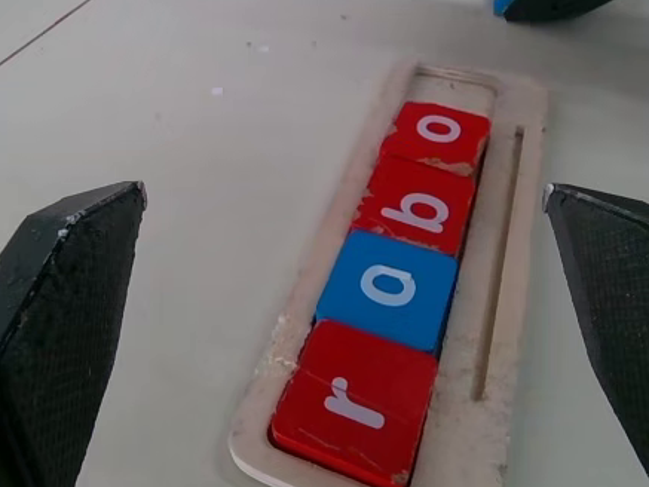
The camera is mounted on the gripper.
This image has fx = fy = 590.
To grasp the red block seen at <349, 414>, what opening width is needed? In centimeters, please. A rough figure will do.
About 3 centimeters

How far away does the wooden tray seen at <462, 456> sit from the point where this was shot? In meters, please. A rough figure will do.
About 0.13 meters

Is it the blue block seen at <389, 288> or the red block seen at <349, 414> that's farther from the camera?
The blue block

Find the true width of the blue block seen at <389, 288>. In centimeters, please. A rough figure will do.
About 3 centimeters

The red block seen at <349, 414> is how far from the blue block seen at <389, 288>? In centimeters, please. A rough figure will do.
About 4 centimeters

